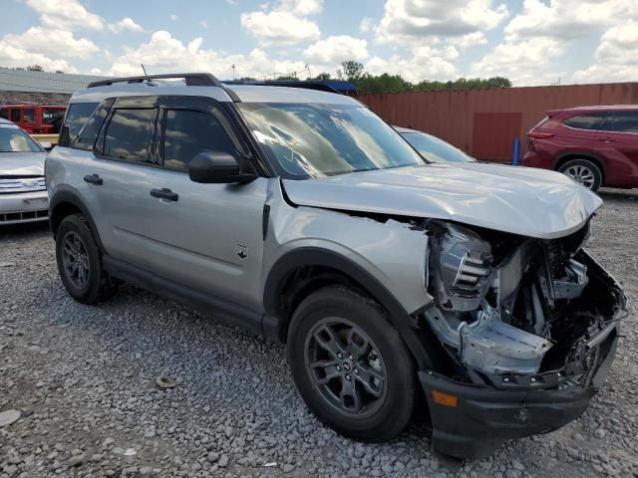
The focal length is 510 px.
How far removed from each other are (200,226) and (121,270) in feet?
4.08

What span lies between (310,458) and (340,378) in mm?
417

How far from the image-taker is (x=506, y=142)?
639 inches

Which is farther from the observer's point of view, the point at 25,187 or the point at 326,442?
the point at 25,187

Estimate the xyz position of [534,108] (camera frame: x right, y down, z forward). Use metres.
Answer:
(6.65, -4.04, 15.70)

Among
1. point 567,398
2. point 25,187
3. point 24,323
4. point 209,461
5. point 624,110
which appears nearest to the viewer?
point 567,398

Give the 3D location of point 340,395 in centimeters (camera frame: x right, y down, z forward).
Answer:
(11, 82, 266)

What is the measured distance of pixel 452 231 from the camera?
7.32 feet

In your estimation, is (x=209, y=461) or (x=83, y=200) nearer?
(x=209, y=461)

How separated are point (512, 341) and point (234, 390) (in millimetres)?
1764

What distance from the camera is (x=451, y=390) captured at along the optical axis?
2.14 meters

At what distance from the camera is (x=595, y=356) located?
246 cm

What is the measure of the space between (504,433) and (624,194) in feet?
34.8

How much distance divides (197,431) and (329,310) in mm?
1019

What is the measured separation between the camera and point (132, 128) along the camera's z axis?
3.89 m

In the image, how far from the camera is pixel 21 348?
3.78 meters

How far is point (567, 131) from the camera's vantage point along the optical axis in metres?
9.95

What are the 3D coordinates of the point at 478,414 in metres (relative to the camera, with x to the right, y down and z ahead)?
(0.66, 0.73, 2.11)

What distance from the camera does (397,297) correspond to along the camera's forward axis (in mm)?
2254

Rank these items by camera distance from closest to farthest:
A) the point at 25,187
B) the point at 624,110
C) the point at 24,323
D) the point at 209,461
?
1. the point at 209,461
2. the point at 24,323
3. the point at 25,187
4. the point at 624,110

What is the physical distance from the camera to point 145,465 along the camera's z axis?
8.26 ft

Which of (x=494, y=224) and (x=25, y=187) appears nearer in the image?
(x=494, y=224)

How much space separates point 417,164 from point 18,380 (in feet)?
9.91
